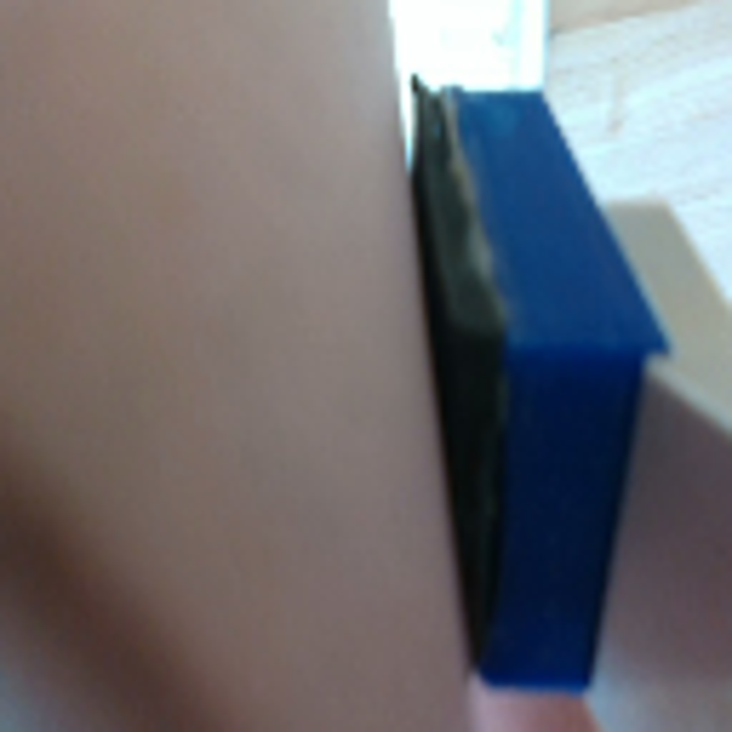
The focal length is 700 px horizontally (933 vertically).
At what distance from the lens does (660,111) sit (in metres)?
0.308

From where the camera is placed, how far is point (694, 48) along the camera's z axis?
0.985ft

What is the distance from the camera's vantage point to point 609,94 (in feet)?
1.002

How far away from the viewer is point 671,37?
0.298m
